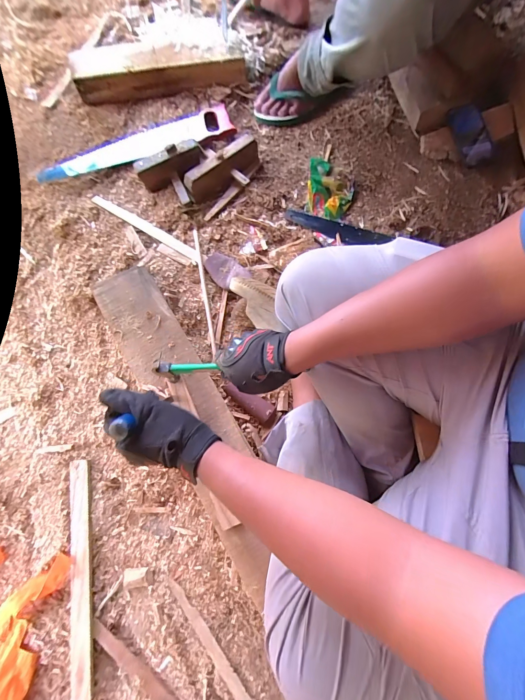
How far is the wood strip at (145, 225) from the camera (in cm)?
67.8
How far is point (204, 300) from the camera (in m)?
0.644
